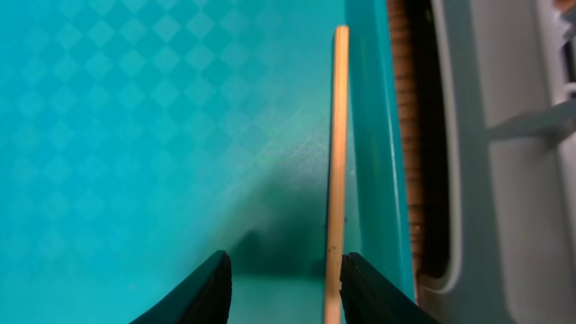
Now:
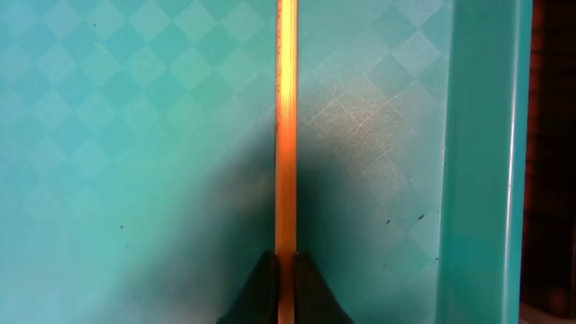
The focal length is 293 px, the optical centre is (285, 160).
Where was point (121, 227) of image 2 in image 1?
[118, 256]
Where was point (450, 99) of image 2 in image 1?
[354, 131]
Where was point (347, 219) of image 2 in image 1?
[290, 228]
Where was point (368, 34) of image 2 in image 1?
[291, 91]
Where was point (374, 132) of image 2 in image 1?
[303, 161]
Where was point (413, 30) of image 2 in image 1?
[323, 85]
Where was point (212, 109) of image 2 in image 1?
[182, 157]
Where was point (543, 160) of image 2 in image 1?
[427, 167]
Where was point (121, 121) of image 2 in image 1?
[113, 174]
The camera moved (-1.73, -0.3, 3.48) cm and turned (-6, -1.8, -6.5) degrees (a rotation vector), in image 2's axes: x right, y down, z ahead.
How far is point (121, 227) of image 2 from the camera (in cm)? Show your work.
Same point in image 1: (118, 256)
Lens distortion: small
Corrected for the turn = (118, 256) rotated by (6, 1.8, 6.5) degrees = (126, 204)
Disparity in y = 204 - 227 = -23 px
Pixels from centre = 204 - 160 = 44 px
Depth = (focal length * move down - pixels from centre * move ahead) / disparity = (293 * (-0.3) - 44 * 3.48) / (-23) = (-87.9 - 153.12) / (-23) = -241.02 / (-23) = 10.5 cm
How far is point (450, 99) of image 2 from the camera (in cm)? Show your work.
Same point in image 1: (354, 131)
Lens distortion: small
Corrected for the turn = (354, 131) rotated by (6, 1.8, 6.5) degrees = (370, 108)
Disparity in x = 370 - 450 = -80 px
Pixels from centre = 370 - 285 = 85 px
Depth = (focal length * move right - pixels from centre * move ahead) / disparity = (293 * (-1.73) - 85 * 3.48) / (-80) = (-506.89 - 295.8) / (-80) = -802.69 / (-80) = 10.0 cm
